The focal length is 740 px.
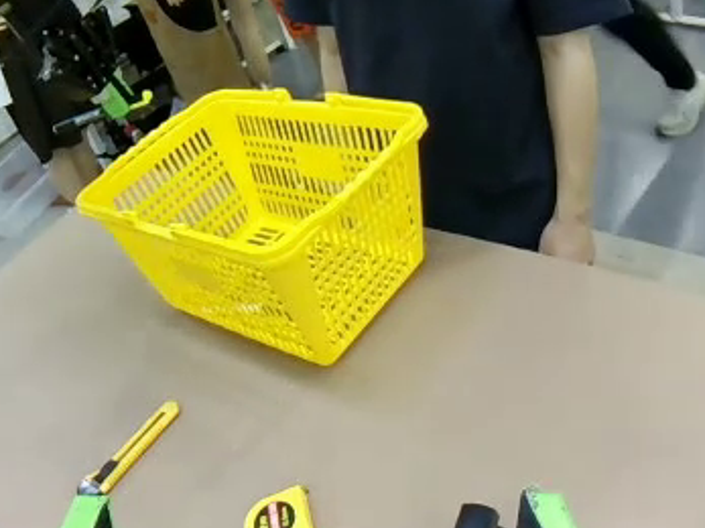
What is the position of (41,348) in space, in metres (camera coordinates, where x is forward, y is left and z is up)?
(0.937, 0.422, -0.114)

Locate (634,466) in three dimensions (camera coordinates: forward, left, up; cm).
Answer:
(57.3, -23.8, -16.7)

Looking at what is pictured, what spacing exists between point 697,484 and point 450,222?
55.0cm

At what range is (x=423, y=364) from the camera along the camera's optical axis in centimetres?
72.9

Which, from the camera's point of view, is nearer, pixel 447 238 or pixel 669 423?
pixel 669 423

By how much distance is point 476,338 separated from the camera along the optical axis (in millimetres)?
737

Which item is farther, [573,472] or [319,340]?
[319,340]

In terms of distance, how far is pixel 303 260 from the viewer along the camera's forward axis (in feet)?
2.124

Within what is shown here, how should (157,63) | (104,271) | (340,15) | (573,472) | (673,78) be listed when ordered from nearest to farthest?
(573,472), (340,15), (104,271), (673,78), (157,63)

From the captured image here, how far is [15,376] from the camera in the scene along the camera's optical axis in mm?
904

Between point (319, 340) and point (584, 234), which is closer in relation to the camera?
point (319, 340)

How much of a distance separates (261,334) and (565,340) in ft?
1.048

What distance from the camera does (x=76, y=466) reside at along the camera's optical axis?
2.452ft

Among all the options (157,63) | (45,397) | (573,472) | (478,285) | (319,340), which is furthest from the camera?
(157,63)

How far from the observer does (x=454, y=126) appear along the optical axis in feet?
3.019

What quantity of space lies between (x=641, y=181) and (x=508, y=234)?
1585 millimetres

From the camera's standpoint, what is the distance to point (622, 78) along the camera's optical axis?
2894 millimetres

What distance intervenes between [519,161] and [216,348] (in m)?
0.449

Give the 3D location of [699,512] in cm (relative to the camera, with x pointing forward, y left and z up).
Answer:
(52.1, -27.9, -19.5)

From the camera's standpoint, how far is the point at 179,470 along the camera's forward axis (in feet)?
2.316

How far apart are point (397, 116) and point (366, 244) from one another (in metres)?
0.138

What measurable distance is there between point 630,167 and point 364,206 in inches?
78.19

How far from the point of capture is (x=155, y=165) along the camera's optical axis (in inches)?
34.92
